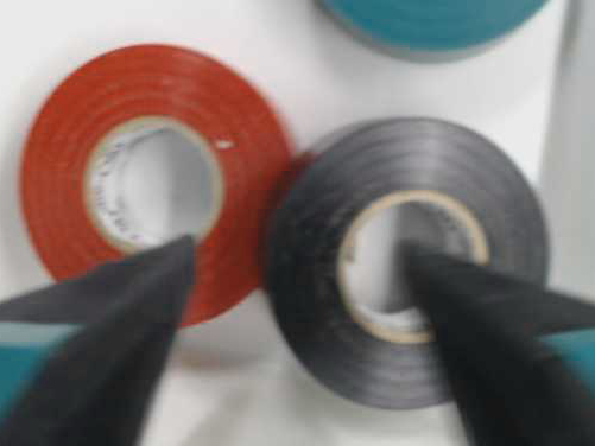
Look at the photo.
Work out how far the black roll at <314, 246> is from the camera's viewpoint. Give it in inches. 6.8 inches
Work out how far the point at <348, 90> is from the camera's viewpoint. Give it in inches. 8.1 inches
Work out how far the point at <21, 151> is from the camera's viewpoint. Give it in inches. 8.4 inches
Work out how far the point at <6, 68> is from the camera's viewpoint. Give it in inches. 8.4 inches
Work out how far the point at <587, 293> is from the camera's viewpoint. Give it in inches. 7.8 inches
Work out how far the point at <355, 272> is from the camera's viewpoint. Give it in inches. 8.1 inches
